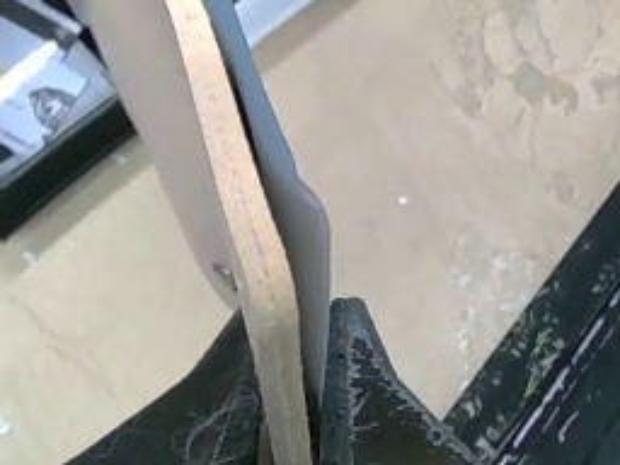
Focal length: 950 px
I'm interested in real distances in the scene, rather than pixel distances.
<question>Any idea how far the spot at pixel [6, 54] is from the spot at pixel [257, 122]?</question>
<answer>Roughly 0.43m</answer>
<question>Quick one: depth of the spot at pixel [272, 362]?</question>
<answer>Roughly 0.11m</answer>
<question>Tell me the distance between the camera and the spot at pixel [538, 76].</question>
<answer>Roughly 0.60m</answer>
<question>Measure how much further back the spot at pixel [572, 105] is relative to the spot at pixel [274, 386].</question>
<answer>Roughly 0.50m</answer>
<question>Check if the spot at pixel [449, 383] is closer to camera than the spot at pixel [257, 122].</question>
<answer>Nope</answer>
